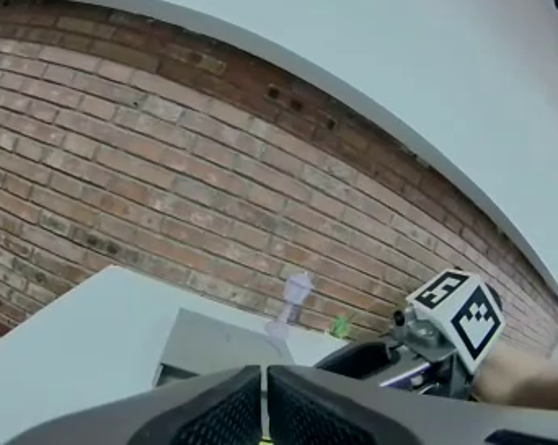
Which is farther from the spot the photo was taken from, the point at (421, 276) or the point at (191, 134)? The point at (421, 276).
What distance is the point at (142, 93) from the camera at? ~58.4 centimeters.
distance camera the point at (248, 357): ~38.2 centimeters.
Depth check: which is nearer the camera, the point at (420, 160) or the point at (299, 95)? The point at (299, 95).
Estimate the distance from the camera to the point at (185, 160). ~63.0 centimeters.
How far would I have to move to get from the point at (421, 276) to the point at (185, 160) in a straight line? ~90.5 centimeters.
